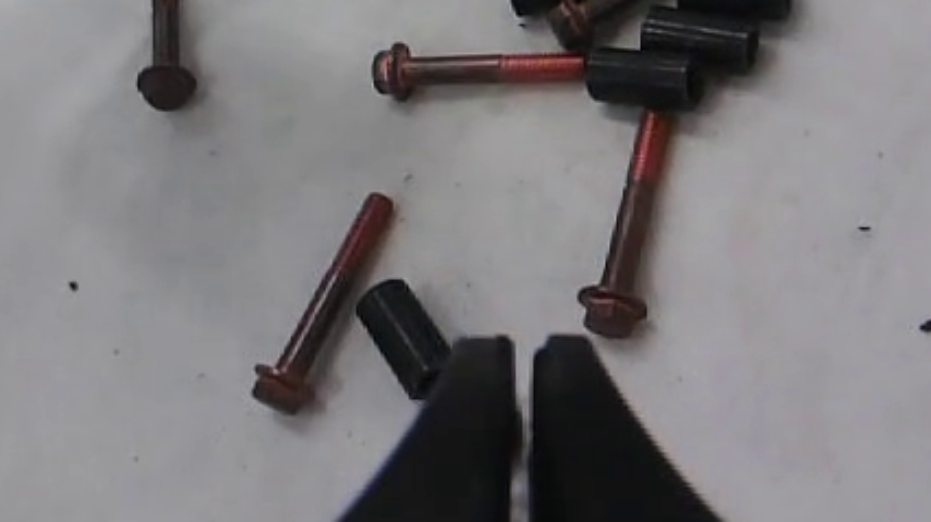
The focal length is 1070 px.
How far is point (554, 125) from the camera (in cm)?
34.5
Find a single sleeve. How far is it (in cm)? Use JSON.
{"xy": [401, 337], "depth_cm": 31.1}
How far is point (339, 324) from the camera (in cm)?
33.5
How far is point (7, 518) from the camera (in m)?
0.339
